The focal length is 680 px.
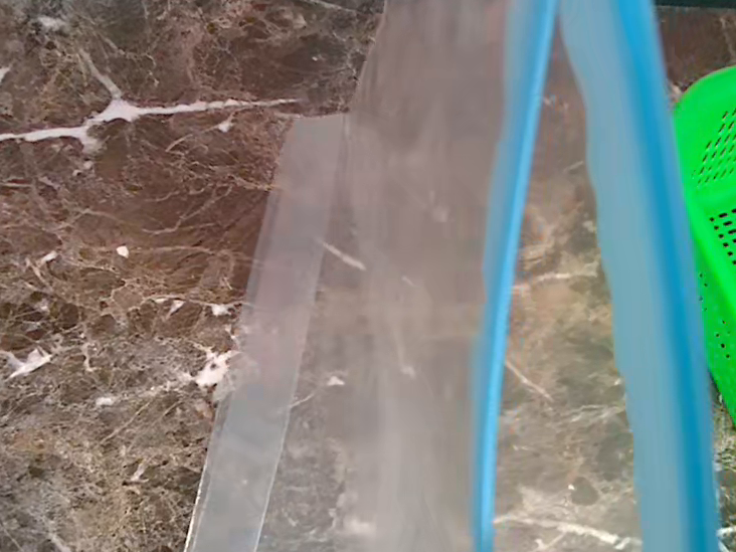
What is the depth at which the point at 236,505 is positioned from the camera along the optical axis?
0.366 meters

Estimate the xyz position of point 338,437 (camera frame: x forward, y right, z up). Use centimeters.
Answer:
(38.0, -1.4, -8.5)

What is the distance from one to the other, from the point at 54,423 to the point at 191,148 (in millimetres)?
166

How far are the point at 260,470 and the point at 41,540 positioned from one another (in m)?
0.106

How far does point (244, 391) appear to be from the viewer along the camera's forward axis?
39.0 centimetres

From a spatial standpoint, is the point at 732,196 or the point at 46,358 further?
the point at 732,196

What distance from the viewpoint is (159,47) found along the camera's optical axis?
1.551ft

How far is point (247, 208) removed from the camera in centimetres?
43.3

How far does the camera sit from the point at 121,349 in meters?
0.398

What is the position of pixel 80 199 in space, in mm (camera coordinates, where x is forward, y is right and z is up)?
(431, -155, 36)

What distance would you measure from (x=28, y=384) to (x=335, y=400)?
0.155 m

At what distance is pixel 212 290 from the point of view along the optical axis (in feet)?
1.354

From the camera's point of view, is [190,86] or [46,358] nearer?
[46,358]

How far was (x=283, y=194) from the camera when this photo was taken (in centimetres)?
43.8

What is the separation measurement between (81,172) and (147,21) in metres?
0.105

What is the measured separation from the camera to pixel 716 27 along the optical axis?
1.695 feet

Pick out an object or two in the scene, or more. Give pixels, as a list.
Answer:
- zipper (653, 259)
